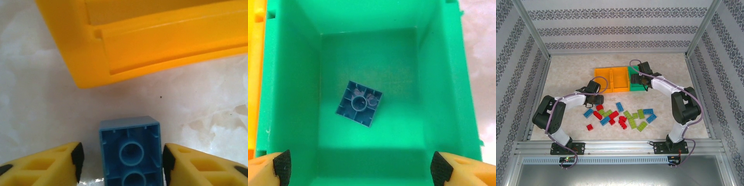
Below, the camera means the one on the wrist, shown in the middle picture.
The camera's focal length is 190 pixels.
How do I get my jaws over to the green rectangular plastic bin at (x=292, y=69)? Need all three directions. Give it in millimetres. Head 48 millimetres left, 27 millimetres up and 59 millimetres forward.
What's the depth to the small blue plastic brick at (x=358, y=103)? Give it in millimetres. The camera is 174 millimetres from the small blue plastic brick at (x=358, y=103).
